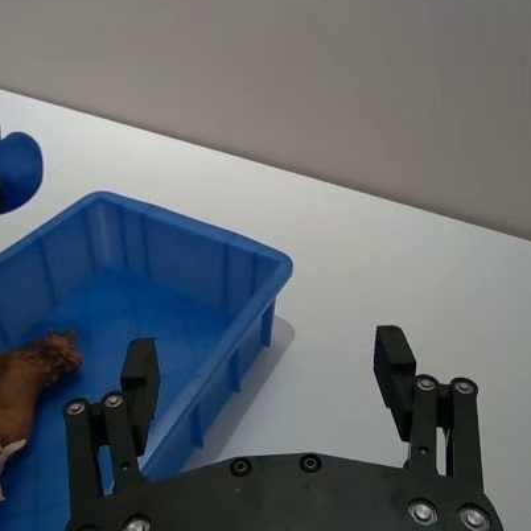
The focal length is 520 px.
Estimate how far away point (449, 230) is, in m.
0.508
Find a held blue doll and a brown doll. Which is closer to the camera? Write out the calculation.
Held blue doll: at (11, 164), depth ≈ 27.1 cm
Brown doll: at (24, 375), depth ≈ 31.7 cm
Compare the depths: 27.1 < 31.7
Closer to the camera: held blue doll
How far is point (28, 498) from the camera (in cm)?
28.3
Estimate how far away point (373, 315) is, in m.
0.417
